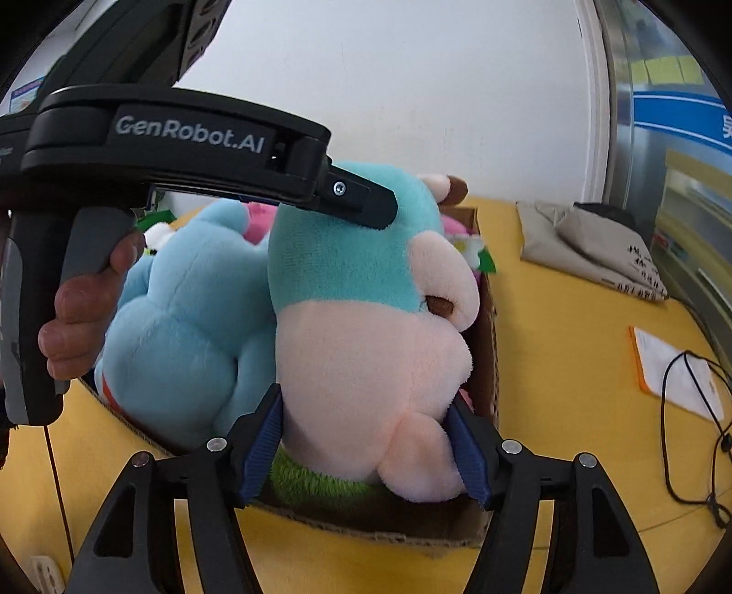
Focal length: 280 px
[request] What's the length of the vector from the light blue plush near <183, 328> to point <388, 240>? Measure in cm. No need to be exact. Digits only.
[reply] 13
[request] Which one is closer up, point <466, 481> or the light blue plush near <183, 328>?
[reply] point <466, 481>
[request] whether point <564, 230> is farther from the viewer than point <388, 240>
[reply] yes
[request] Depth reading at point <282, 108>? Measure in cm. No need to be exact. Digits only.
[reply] 68
